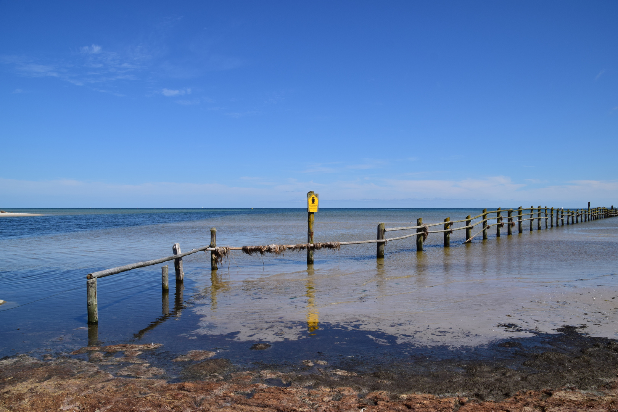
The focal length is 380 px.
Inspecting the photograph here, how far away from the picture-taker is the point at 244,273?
33.3 ft

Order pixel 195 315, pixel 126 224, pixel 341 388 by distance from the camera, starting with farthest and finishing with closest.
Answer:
pixel 126 224, pixel 195 315, pixel 341 388

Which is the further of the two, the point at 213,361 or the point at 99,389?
the point at 213,361

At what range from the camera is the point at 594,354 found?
406cm

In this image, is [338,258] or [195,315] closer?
[195,315]

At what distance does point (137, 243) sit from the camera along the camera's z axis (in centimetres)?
1805

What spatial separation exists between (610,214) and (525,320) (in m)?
56.8

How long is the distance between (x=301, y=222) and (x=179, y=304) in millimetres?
36571

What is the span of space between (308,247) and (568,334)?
21.9 feet

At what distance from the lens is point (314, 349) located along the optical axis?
448 cm

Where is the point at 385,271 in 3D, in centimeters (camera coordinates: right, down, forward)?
(198, 171, 991)

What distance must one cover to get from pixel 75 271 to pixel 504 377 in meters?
10.8

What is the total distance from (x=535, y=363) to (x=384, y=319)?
82.2 inches

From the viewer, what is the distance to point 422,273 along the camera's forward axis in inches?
376

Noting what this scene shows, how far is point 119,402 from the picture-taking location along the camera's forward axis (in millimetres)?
3262

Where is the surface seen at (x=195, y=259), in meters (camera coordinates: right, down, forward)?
(-3.83, 1.80, 12.87)

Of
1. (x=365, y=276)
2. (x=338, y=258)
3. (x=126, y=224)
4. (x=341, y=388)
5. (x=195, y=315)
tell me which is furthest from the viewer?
(x=126, y=224)

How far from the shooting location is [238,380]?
145 inches

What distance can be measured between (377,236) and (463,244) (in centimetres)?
615

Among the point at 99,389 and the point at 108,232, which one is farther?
the point at 108,232

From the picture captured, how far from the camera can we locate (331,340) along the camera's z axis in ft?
15.6

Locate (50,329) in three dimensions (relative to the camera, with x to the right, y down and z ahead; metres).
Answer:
(-3.72, 1.78, 5.47)

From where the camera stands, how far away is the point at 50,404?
10.7 ft
